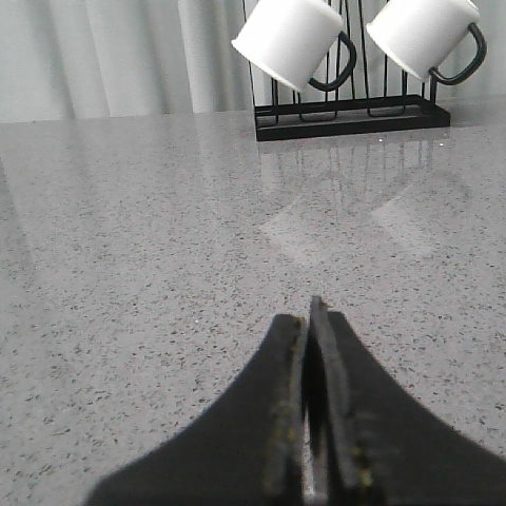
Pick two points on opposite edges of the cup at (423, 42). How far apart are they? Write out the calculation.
Real size ≈ 11.1 cm
Edge pixels: (375, 42), (485, 42)
Size in pixels = 485 - 375 = 110 px
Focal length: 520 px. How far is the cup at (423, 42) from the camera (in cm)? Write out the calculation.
Depth = focal length * real size / size in pixels = 520 * 11.1 / 110 = 52.5 cm
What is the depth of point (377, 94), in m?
0.765
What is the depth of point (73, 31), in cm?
71.6
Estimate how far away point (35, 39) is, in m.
0.709
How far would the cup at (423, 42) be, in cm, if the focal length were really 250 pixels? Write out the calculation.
Depth = focal length * real size / size in pixels = 250 * 11.1 / 110 = 25.2 cm
